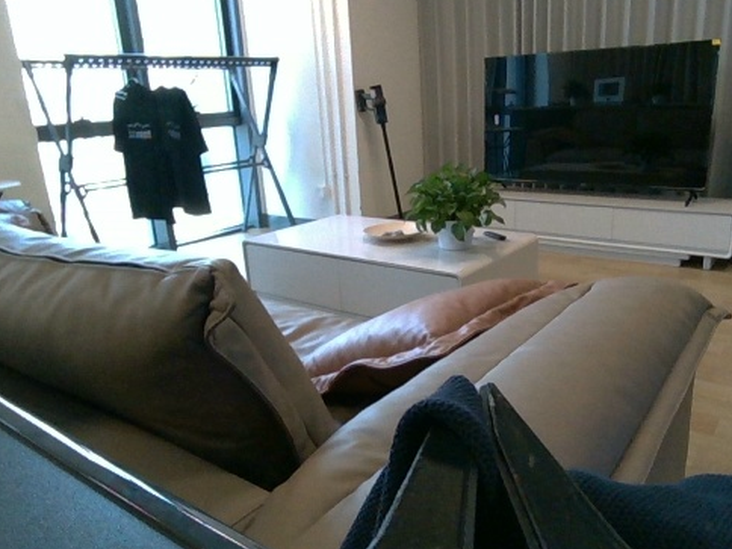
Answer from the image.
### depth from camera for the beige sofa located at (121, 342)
611 millimeters or so.

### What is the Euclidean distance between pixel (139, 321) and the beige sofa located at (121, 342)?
roughly 30 millimeters

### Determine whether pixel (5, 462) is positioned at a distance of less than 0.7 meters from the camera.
Yes

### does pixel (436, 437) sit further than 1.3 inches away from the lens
Yes

